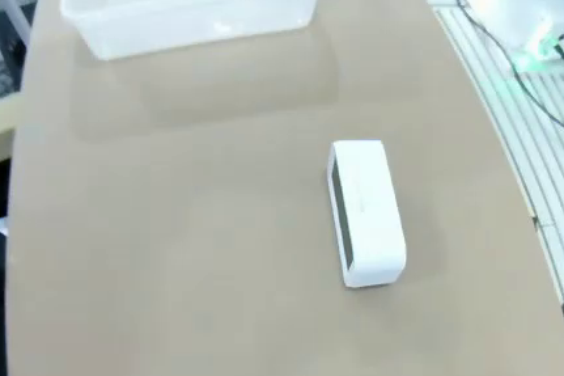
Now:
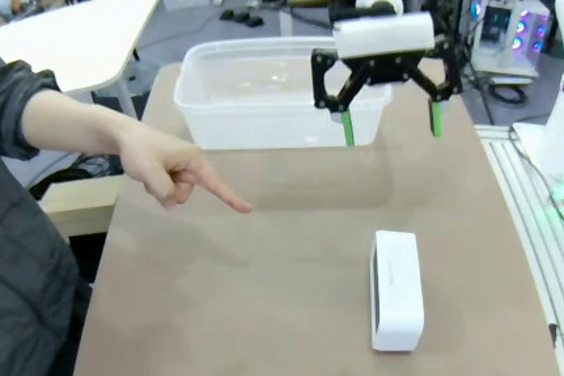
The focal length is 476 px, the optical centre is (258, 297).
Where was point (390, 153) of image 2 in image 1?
[331, 33]
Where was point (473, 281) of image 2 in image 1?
[449, 184]
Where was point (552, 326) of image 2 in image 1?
[533, 220]
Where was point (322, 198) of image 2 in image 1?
[258, 99]
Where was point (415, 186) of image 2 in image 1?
[367, 73]
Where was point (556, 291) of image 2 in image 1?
[530, 177]
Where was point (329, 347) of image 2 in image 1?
[293, 288]
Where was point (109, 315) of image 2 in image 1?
[29, 289]
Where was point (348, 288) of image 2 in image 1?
[305, 210]
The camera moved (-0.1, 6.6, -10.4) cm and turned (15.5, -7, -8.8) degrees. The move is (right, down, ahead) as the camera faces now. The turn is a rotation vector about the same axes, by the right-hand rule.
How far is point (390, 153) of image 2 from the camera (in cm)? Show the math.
Match in image 1: (331, 33)
Lens distortion: too large to triangulate
Depth ≈ 71.7 cm
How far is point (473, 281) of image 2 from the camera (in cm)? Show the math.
Match in image 1: (449, 184)
Lens distortion: too large to triangulate
Depth ≈ 57.9 cm
